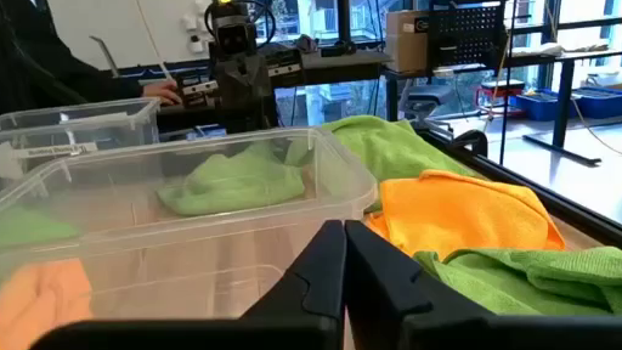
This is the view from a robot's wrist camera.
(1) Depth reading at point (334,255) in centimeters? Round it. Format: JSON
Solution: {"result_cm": 8}
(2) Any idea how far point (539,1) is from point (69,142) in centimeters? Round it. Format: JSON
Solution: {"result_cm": 491}
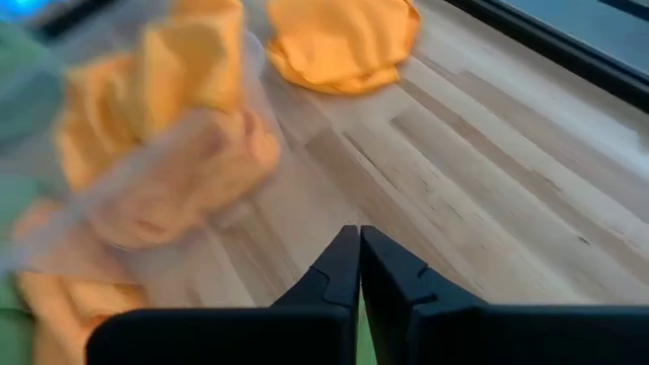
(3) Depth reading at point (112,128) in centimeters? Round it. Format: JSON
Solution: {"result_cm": 29}
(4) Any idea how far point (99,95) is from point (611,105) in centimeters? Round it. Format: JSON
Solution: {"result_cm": 50}
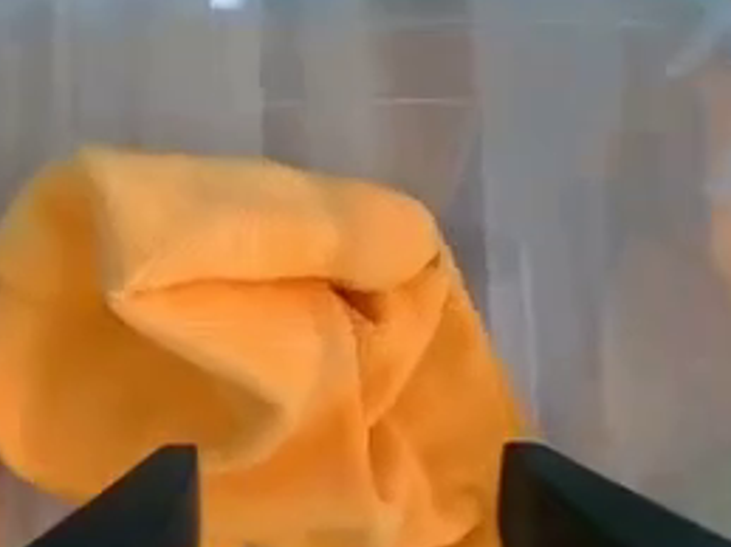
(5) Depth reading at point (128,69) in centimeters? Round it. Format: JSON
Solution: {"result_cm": 38}
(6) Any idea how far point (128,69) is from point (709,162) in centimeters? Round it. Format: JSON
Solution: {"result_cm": 24}
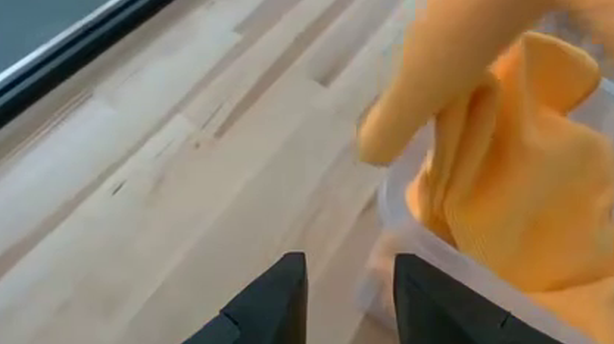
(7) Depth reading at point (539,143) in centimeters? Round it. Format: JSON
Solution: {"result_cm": 25}
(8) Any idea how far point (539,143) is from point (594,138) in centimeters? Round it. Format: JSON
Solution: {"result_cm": 4}
